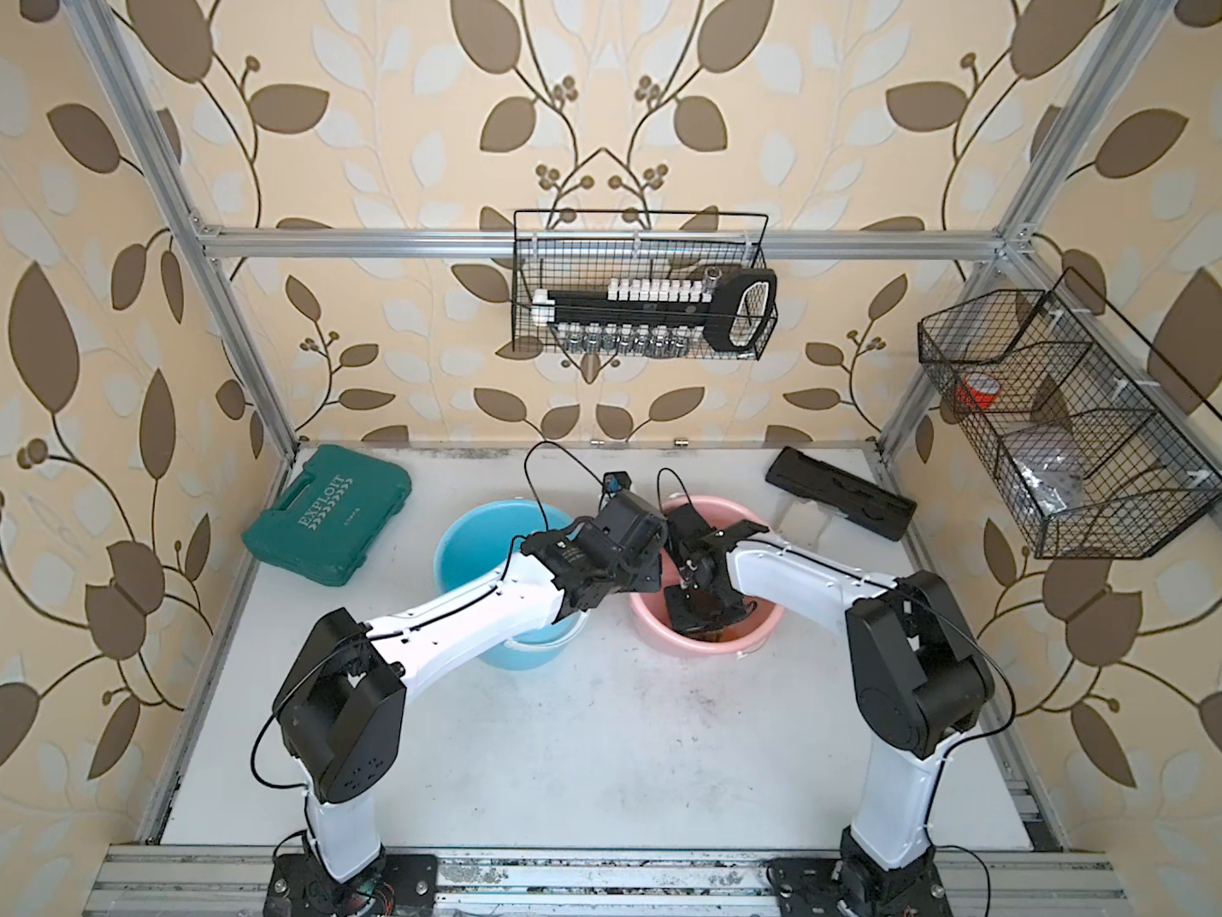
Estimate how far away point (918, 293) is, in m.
1.011
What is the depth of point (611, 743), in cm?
87.7
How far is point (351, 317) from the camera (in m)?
1.046
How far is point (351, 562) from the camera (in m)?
1.019
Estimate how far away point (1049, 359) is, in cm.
82.4
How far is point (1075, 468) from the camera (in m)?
0.750
